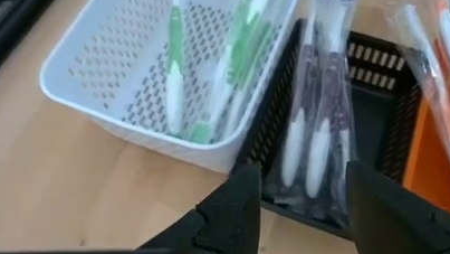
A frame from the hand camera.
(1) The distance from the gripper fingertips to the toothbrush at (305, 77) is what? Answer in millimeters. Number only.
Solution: 169
